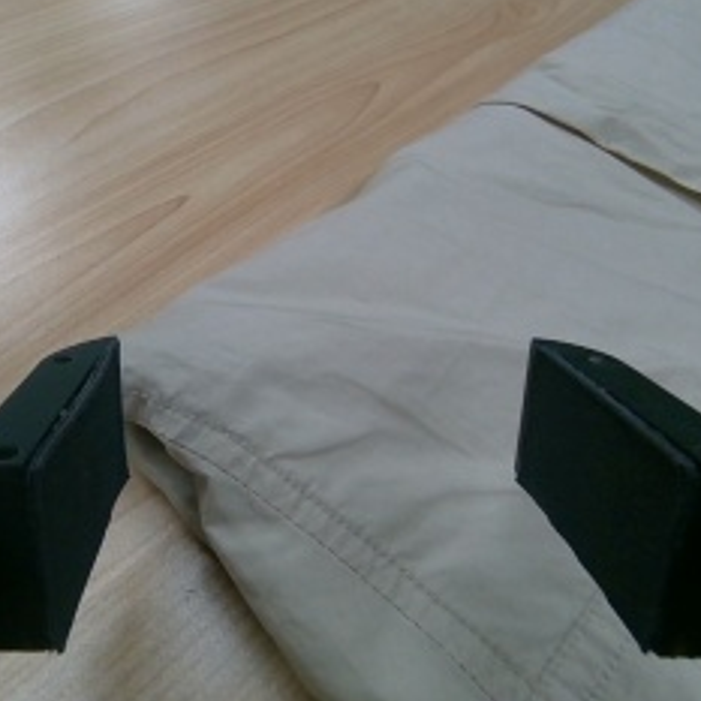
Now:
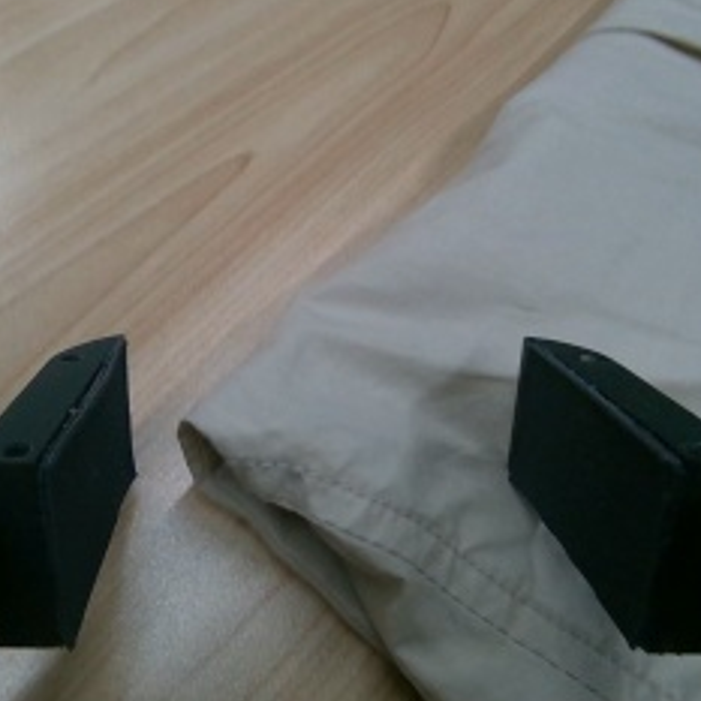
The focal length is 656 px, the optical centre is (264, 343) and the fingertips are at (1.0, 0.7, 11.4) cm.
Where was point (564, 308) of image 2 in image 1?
[393, 300]
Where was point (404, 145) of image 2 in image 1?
[313, 193]
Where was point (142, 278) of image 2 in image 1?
[86, 282]
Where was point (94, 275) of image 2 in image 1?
[50, 279]
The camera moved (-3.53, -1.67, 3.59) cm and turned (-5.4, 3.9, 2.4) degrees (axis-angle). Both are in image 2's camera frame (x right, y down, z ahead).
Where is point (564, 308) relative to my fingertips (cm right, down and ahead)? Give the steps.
Match in image 1: (393, 300)
Lens distortion: small
Without the rotation = (393, 300) rotated by (5.4, -3.9, -2.4) degrees = (345, 234)
Shift in x = 345 − 564 = -219 px
Pixels from centre = 345 − 264 = 81 px
Depth = (focal length × move right − pixels from centre × move ahead) ÷ shift = (656 × (-3.53) − 81 × 3.59) ÷ (-219) = (-2315.68 − 290.79) ÷ (-219) = -2606.47 ÷ (-219) = 11.9 cm
Right of the camera = (x − centre x) × depth ÷ focal length = (564 − 264) × 11.9 ÷ 656 = 5.4 cm
Down from the camera = (y − centre y) × depth ÷ focal length = (308 − 343) × 11.9 ÷ 656 = -0.6 cm
Offset = (right, down, depth) − fingertips = (5.4, -0.6, 11.9) − (1.0, 0.7, 11.4) = (4.4, -1.3, 0.5) cm
If I closed now, would that point be between the fingertips? maybe
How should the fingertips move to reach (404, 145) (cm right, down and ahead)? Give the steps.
Match in image 1: (313, 193)
Lens distortion: small
Without the rotation = (313, 193) rotated by (5.4, -3.9, -2.4) degrees = (261, 126)
Shift in x = 261 − 404 = -143 px
Pixels from centre = 261 − 264 = -3 px
Depth = (focal length × move right − pixels from centre × move ahead) ÷ shift = (656 × (-3.53) − (-3) × 3.59) ÷ (-143) = (-2315.68 − (-10.77)) ÷ (-143) = -2304.91 ÷ (-143) = 16.1 cm
Right of the camera = (x − centre x) × depth ÷ focal length = (404 − 264) × 16.1 ÷ 656 = 3.4 cm
Down from the camera = (y − centre y) × depth ÷ focal length = (145 − 343) × 16.1 ÷ 656 = -4.9 cm
Offset = (right, down, depth) − fingertips = (3.4, -4.9, 16.1) − (1.0, 0.7, 11.4) = (2.4, -5.6, 4.7) cm
If I closed now, would that point be between the fingertips? no
